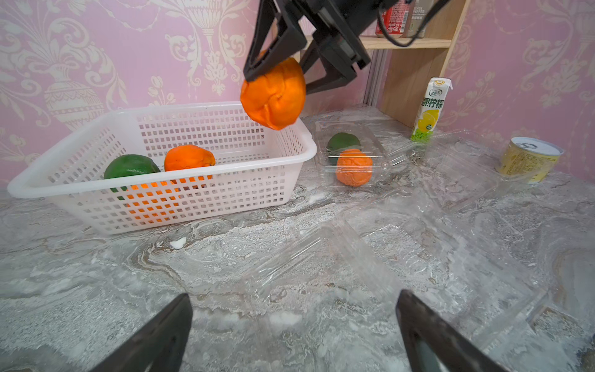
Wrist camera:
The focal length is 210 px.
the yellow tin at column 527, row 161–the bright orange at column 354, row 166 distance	347 millimetres
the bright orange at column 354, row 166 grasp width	61 millimetres
